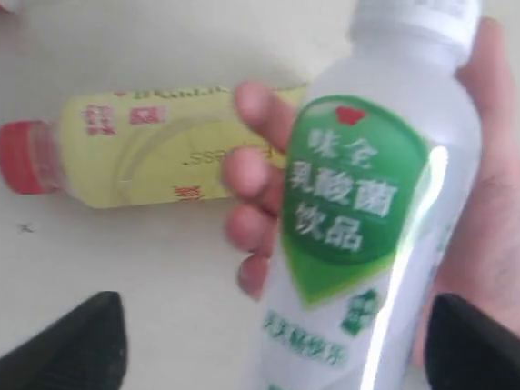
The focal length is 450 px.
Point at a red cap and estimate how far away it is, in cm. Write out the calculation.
Pixel: (14, 140)
Opposite edges: (20, 122), (23, 193)
Apparent size = √((23 - 20)² + (193 - 122)²) = 71 px
Physical size ≈ 3.9 cm
Distance from the camera = focal length · physical size / apparent size = 450 · 3.9 / 71 = 24.7 cm
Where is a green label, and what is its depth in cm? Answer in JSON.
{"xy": [356, 159], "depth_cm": 10.0}
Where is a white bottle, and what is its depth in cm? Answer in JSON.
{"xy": [385, 150], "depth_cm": 10.0}
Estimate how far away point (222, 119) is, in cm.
23.7
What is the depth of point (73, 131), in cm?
23.1
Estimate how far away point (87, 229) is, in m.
0.291
